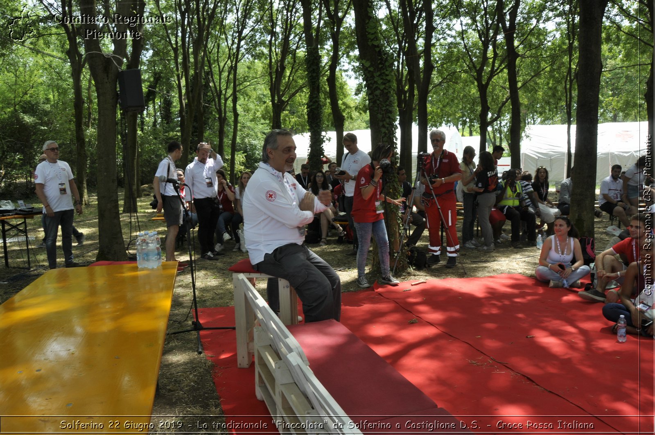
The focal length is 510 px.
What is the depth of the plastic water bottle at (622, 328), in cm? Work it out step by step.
Endpoints: (621, 314), (621, 342)
Physical size ≈ 25.1 cm
Size in pixels = 342 - 314 = 28 px
Distance from the camera = focal length × physical size / size in pixels = 510 × 25.1 / 28 = 457.2 cm
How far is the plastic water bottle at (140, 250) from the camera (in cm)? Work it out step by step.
Endpoints: (140, 232), (140, 268)
Physical size ≈ 32.9 cm
Size in pixels = 268 - 232 = 36 px
Distance from the camera = focal length × physical size / size in pixels = 510 × 32.9 / 36 = 466.1 cm
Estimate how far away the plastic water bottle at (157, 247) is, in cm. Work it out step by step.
Endpoints: (155, 231), (160, 265)
Physical size ≈ 31.9 cm
Size in pixels = √((160 - 155)² + (265 - 231)²) = 34 px
Distance from the camera = focal length × physical size / size in pixels = 510 × 31.9 / 34 = 478.5 cm
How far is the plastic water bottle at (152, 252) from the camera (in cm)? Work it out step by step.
Endpoints: (151, 232), (153, 268)
Physical size ≈ 33.0 cm
Size in pixels = √((153 - 151)² + (268 - 232)²) = 36 px
Distance from the camera = focal length × physical size / size in pixels = 510 × 33.0 / 36 = 467.5 cm
